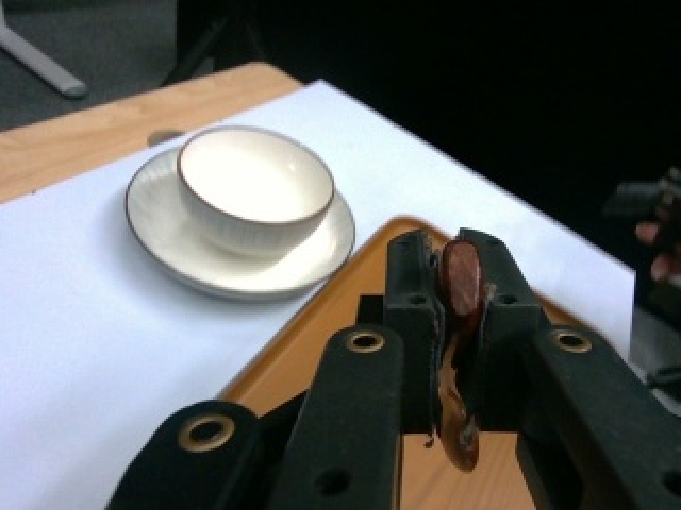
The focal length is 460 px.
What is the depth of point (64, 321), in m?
0.291
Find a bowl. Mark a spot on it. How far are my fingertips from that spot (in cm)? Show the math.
Where the fingertips would meet: at (437, 286), depth ≈ 11.4 cm
Bowl: at (256, 179), depth ≈ 39.0 cm
Ahead = object depth − fingertip depth = 39.0 − 11.4 = 27.6 cm
Right of the fingertips ≈ -12.9 cm
Down from the fingertips ≈ -7.2 cm
Distance = √(ahead² + right² + down²) = √(27.6² + (-12.9)² + (-7.2)²) = 31.3 cm
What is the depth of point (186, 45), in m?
1.451
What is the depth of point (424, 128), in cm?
127.0
